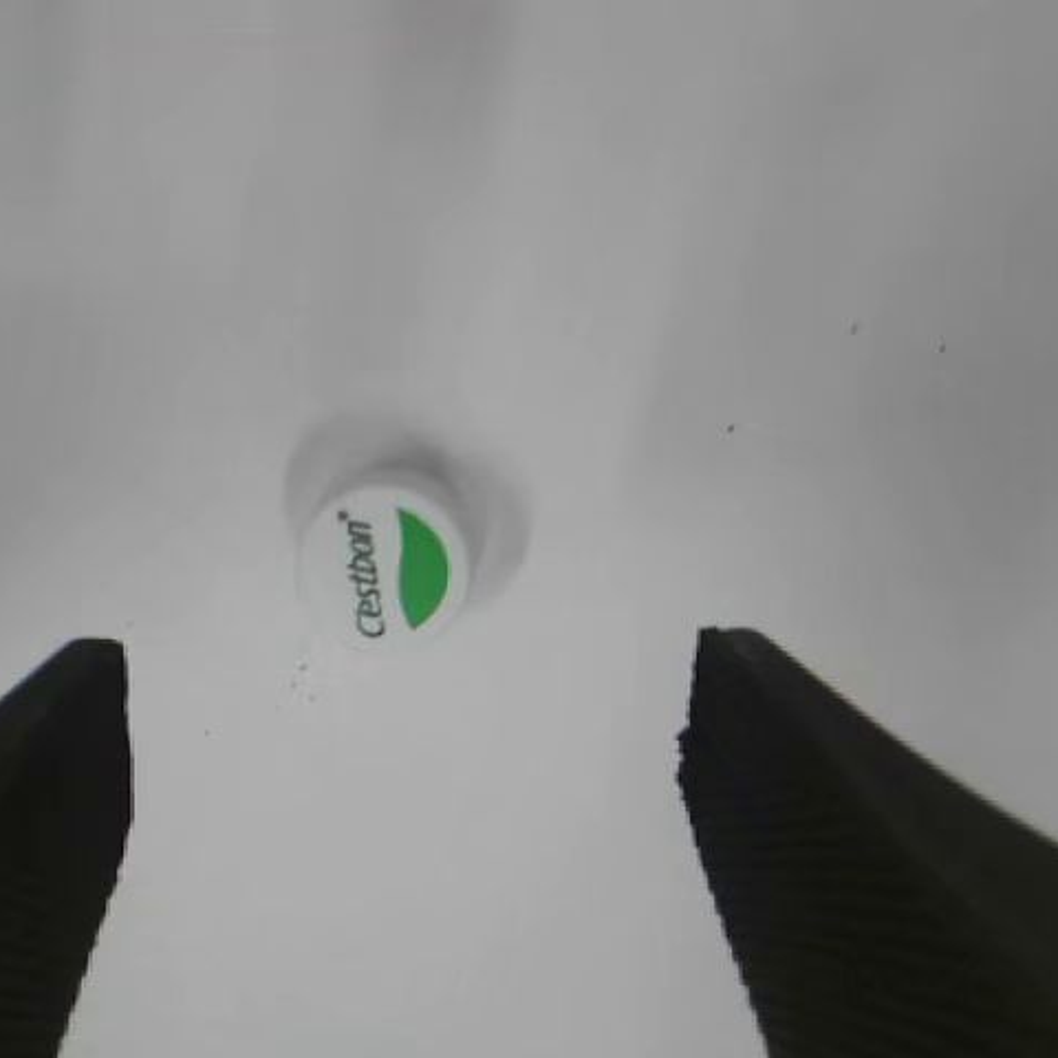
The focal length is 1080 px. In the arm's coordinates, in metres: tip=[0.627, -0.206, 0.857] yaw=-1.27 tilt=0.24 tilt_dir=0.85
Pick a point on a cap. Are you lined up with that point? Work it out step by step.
Cap: at (384, 567)
Where the gripper would land: (454, 545)
Offset right in the picture ≈ -0.012 m
Offset up in the picture ≈ -0.005 m
Picture right, in the arm's axes = (cos(yaw), sin(yaw)) = (cos(-1.27), sin(-1.27)) = (0.296, -0.955)
Picture up, in the arm's axes = (-sin(yaw), cos(yaw)) = (0.955, 0.296)
Move = offset right × picture right + offset up × picture up = -0.012 × (0.296, -0.955) + (-0.005) × (0.955, 0.296) = (-0.008, 0.010) m
Goal = tip + move = (0.627, -0.206) + (-0.008, 0.010) = (0.619, -0.196) m
Length of the move = √((-0.008)² + 0.010²) = 0.013 m
Lined up (within 0.02 m)? 0.013 < 0.02, so yes
